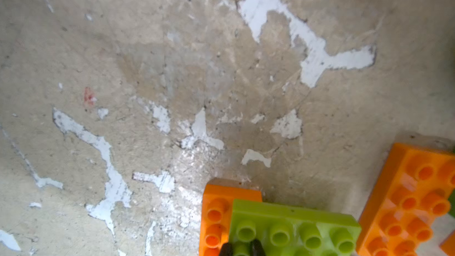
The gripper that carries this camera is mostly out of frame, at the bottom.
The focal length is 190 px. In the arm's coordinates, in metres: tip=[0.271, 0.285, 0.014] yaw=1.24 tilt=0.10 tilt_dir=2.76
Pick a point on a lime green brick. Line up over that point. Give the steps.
Lime green brick: at (294, 239)
Where the gripper would land: (241, 251)
Offset right in the image ≈ 0.026 m
Offset up in the image ≈ 0.007 m
Image right, in the arm's axes = (cos(yaw), sin(yaw)) = (cos(1.24), sin(1.24)) = (0.325, 0.946)
Image up, in the arm's axes = (-sin(yaw), cos(yaw)) = (-0.946, 0.325)
Move = offset right × image right + offset up × image up = 0.026 × (0.325, 0.946) + 0.007 × (-0.946, 0.325) = (0.002, 0.027) m
Goal = tip + move = (0.271, 0.285) + (0.002, 0.027) = (0.273, 0.312) m
Length of the move = √(0.002² + 0.027²) = 0.027 m
Lined up to begin with (within 0.02 m)? 0.027 ≥ 0.02, so no
